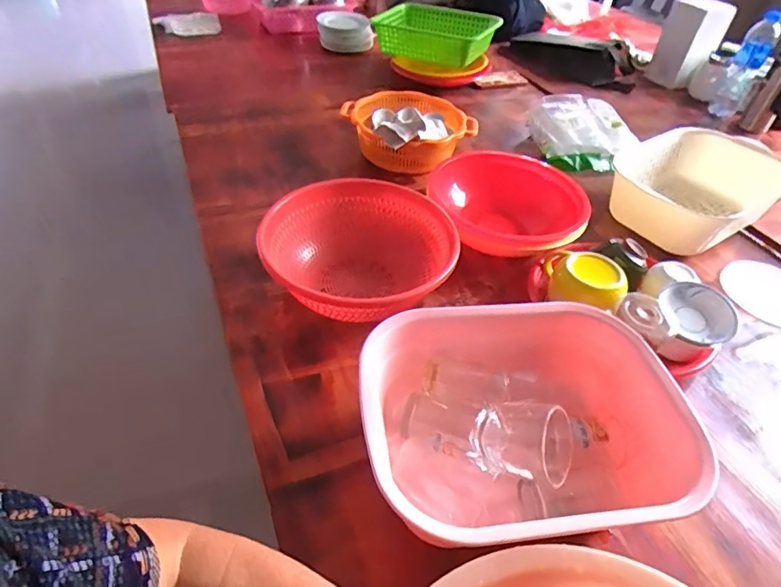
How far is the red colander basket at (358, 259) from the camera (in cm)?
66.9
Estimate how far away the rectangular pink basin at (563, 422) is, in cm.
48.1
